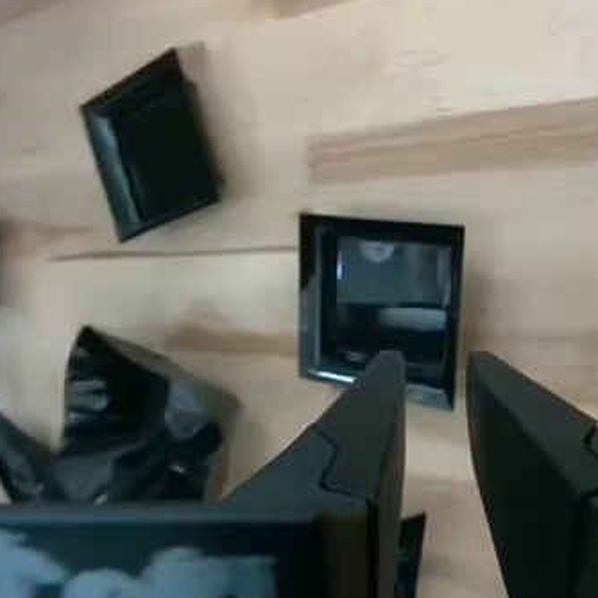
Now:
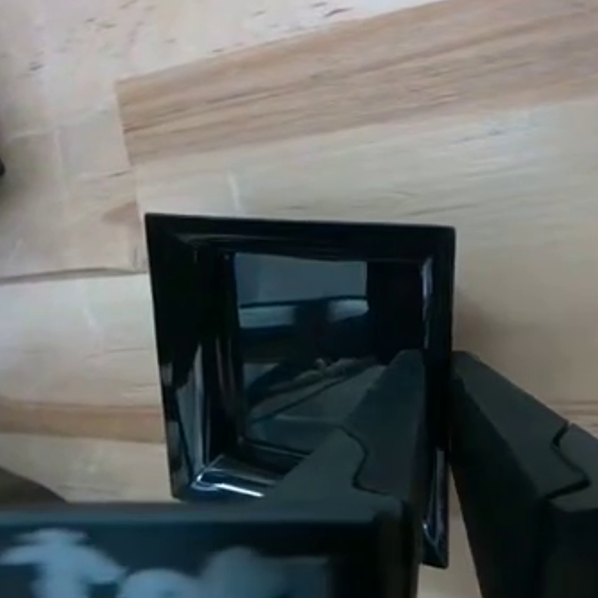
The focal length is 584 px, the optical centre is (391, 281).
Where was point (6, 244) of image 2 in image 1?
[218, 229]
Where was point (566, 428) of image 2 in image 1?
on the gripper
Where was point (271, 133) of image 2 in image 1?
[400, 172]
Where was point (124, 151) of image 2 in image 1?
[305, 176]
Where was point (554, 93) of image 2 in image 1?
[561, 160]
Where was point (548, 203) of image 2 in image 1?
[556, 218]
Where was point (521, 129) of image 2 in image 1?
[543, 178]
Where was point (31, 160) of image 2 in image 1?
[243, 178]
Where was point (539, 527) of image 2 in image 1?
on the gripper
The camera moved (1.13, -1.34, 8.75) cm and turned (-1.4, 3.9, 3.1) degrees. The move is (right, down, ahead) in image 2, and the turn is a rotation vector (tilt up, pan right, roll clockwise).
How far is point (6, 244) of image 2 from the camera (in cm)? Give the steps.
Same point in image 1: (218, 229)
Lens distortion: small
With the camera's turn undone = (218, 229) rotated by (1.4, -3.9, -3.1) degrees = (170, 224)
Disparity in x = 170 - 6 = 164 px
Pixels from centre = 170 - 391 = -221 px
Depth = (focal length * move right - pixels from centre * move ahead) / disparity = (584 * 1.13 - (-221) * 8.75) / 164 = (659.92 - (-1933.75)) / 164 = 2593.67 / 164 = 15.8 cm
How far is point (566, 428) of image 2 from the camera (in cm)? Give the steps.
Same point in image 1: it moves with the camera, so can't triangulate
Depth by eye: about 7.3 cm
